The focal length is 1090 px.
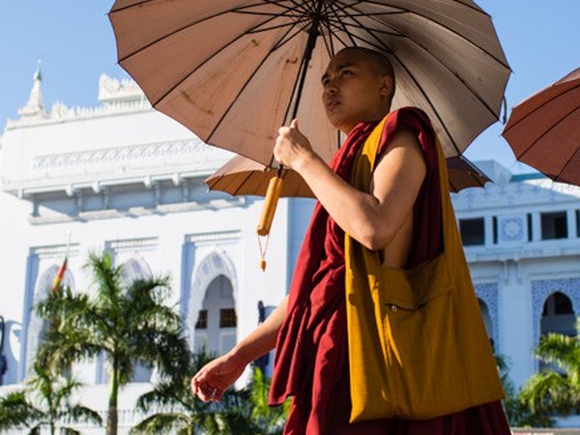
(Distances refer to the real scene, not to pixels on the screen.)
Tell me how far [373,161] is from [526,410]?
2825 cm

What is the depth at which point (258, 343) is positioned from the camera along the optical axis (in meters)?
2.68

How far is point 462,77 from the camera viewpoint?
3.09 metres

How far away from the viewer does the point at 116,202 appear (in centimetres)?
3967

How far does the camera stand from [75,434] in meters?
29.3

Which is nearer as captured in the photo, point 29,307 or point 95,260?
point 95,260

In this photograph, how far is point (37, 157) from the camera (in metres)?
41.5

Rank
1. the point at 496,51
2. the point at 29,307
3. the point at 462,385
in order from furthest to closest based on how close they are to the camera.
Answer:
1. the point at 29,307
2. the point at 496,51
3. the point at 462,385

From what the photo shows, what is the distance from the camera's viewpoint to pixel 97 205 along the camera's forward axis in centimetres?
3997

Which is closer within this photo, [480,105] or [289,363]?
[289,363]

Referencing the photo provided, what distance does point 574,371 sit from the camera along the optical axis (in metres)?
27.6

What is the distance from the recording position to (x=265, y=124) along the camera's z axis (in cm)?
335

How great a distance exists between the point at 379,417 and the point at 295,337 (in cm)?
30

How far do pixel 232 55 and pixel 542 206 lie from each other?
117ft

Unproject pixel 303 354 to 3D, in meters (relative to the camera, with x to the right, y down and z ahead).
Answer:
(0.03, 0.30, 2.35)

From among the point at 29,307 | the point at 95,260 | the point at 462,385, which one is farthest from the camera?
the point at 29,307

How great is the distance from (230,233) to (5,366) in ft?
30.3

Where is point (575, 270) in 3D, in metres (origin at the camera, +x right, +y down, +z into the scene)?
(9.68, 1.80, 36.60)

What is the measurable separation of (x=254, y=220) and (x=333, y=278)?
1361 inches

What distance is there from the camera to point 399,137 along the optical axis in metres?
2.51

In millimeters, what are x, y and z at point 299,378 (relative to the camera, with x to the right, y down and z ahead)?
(22, 346, 2335)

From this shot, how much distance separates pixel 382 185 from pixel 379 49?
2.84 ft

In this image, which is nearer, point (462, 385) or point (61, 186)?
point (462, 385)
